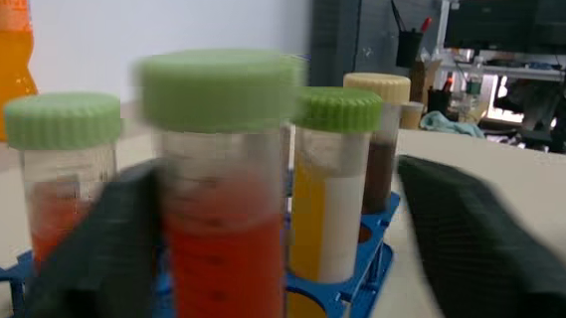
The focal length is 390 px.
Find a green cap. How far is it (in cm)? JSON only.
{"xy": [52, 121], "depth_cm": 11.0}
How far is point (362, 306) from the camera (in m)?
0.20
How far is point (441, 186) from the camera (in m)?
0.08
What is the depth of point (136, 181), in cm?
8.3
